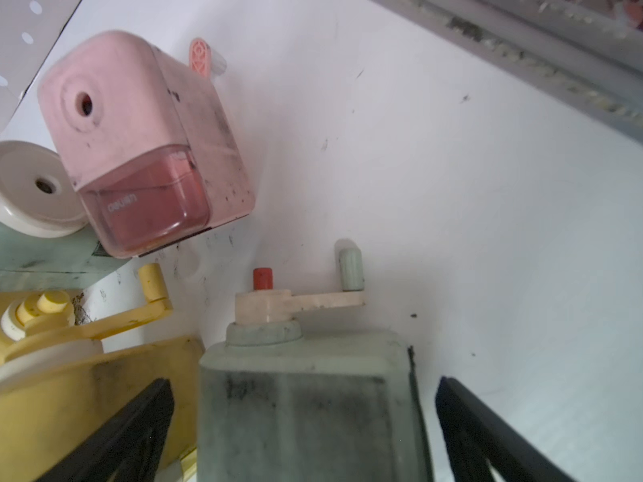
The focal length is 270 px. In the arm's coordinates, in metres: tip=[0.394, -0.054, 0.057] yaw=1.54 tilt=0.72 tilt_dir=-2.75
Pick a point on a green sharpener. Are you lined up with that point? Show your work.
Green sharpener: pixel (310, 429)
Going straight down, the gripper lands at: (306, 393)
Offset right in the picture ≈ 0.004 m
Offset up in the picture ≈ -0.007 m
Picture right, in the arm's axes = (cos(yaw), sin(yaw)) = (cos(1.54), sin(1.54)) = (0.031, 1.000)
Picture up, in the arm's axes = (-sin(yaw), cos(yaw)) = (-1.000, 0.031)
Move = offset right * picture right + offset up * picture up = 0.004 * (0.031, 1.000) + (-0.007) * (-1.000, 0.031) = (0.007, 0.004) m
Goal = tip + move = (0.394, -0.054) + (0.007, 0.004) = (0.401, -0.050) m
Distance to move = sqrt(0.007^2 + 0.004^2) = 0.008 m
Lined up (within 0.02 m)? 0.008 < 0.02, so yes
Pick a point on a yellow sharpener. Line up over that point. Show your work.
Yellow sharpener: pixel (59, 392)
Going straight down, the gripper lands at: (306, 393)
Offset right in the picture ≈ -0.082 m
Offset up in the picture ≈ -0.001 m
Picture right, in the arm's axes = (cos(yaw), sin(yaw)) = (cos(1.54), sin(1.54)) = (0.031, 1.000)
Picture up, in the arm's axes = (-sin(yaw), cos(yaw)) = (-1.000, 0.031)
Move = offset right * picture right + offset up * picture up = -0.082 * (0.031, 1.000) + (-0.001) * (-1.000, 0.031) = (-0.002, -0.082) m
Goal = tip + move = (0.394, -0.054) + (-0.002, -0.082) = (0.392, -0.136) m
Distance to move = sqrt((-0.002)^2 + (-0.082)^2) = 0.082 m
Lined up to begin with (within 0.02 m)? 0.082 >= 0.02, so no
